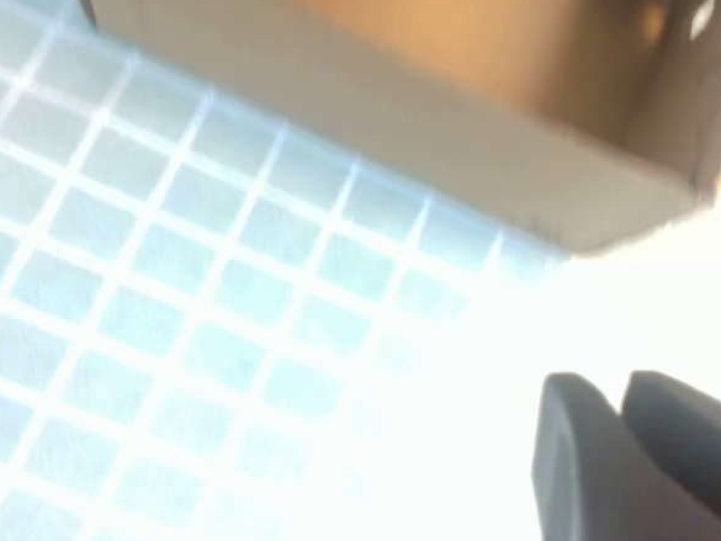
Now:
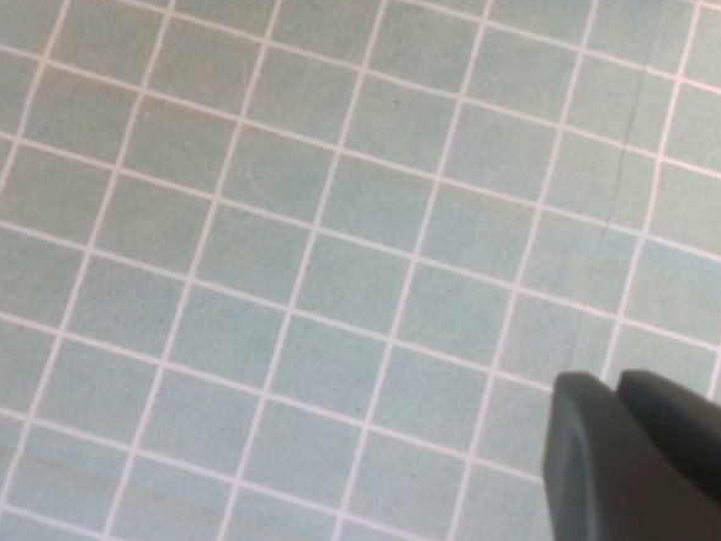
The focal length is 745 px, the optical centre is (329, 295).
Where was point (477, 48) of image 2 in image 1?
[399, 275]
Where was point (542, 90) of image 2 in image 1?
[447, 316]
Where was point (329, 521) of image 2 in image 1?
out of view
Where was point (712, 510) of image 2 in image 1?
on the gripper
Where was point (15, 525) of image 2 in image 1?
out of view
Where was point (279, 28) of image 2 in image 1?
[239, 240]
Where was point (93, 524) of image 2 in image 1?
out of view
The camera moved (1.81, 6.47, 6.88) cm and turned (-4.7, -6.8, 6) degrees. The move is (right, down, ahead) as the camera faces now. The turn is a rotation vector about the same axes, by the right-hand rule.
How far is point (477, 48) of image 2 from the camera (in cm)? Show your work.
Same point in image 1: (399, 275)
Lens distortion: small
Without the rotation = (399, 275) rotated by (4.7, 6.8, -6) degrees = (484, 201)
Disparity in y = 201 − 48 = 153 px
Pixels from centre = 201 − 295 = -94 px
Depth = (focal length × move down − pixels from centre × move ahead) / disparity = (745 × 6.47 − (-94) × 6.88) / 153 = (4820.15 − (-646.72)) / 153 = 5466.87 / 153 = 35.7 cm
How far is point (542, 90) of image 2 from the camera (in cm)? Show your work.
Same point in image 1: (447, 316)
Lens distortion: small
Without the rotation = (447, 316) rotated by (4.7, 6.8, -6) degrees = (538, 237)
Disparity in y = 237 − 90 = 147 px
Pixels from centre = 237 − 295 = -58 px
Depth = (focal length × move down − pixels from centre × move ahead) / disparity = (745 × 6.47 − (-58) × 6.88) / 147 = (4820.15 − (-399.04)) / 147 = 5219.19 / 147 = 35.5 cm
